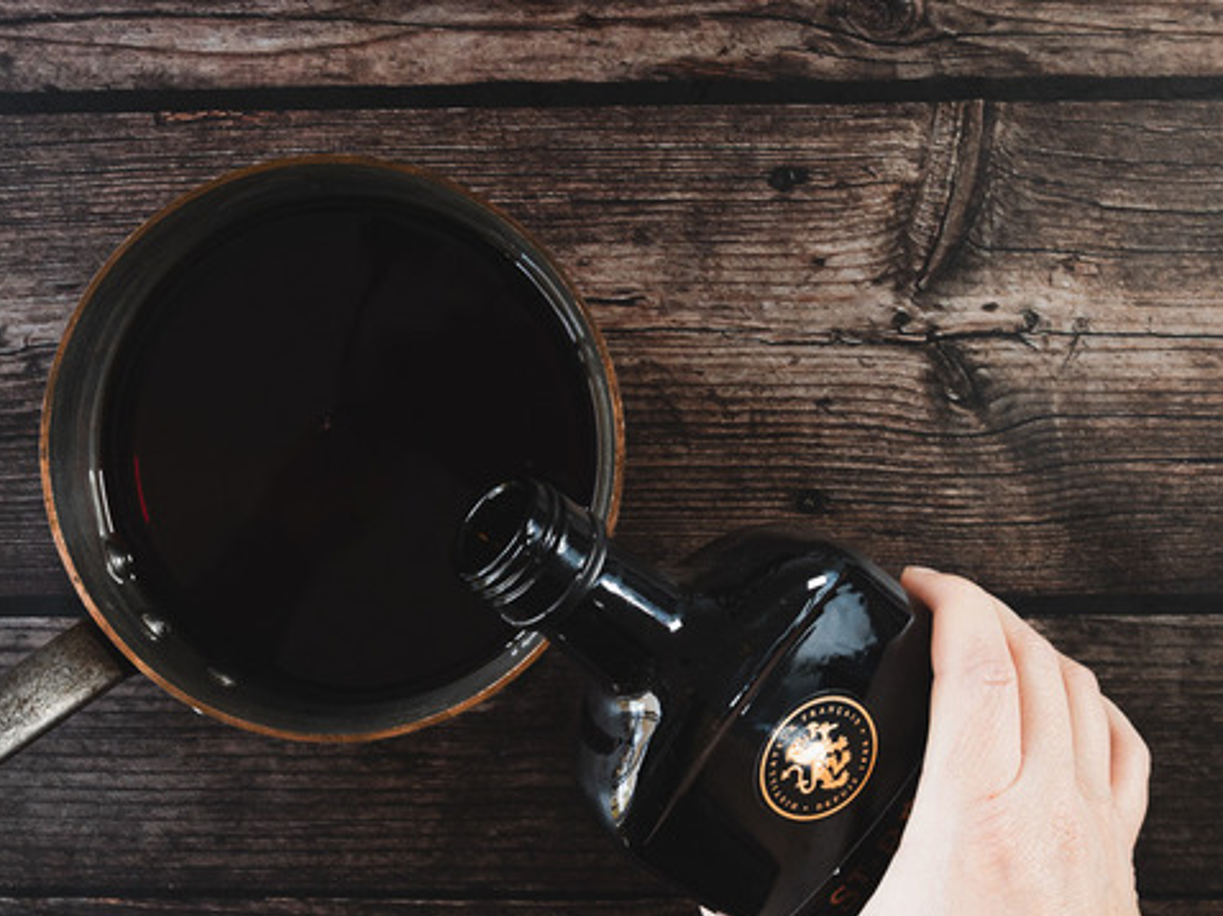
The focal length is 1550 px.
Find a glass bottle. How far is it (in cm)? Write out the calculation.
Pixel: (727, 702)
Edges: (502, 487), (886, 855)
Size in pixels = √((886 - 502)² + (855 - 487)²) = 532 px
Actual size ≈ 13.5 cm
Distance from the camera = focal length × actual size / size in pixels = 1550 × 13.5 / 532 = 39.3 cm
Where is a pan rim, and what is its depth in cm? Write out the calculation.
Pixel: (142, 635)
Edges: (157, 681), (505, 216)
Size in pixels = √((505 - 157)² + (681 - 216)²) = 581 px
Actual size ≈ 15.8 cm
Distance from the camera = focal length × actual size / size in pixels = 1550 × 15.8 / 581 = 42.2 cm
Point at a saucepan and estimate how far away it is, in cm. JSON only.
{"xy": [239, 510], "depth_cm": 46.3}
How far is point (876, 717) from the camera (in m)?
0.398
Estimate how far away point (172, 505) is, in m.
0.463
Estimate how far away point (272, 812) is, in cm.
51.2
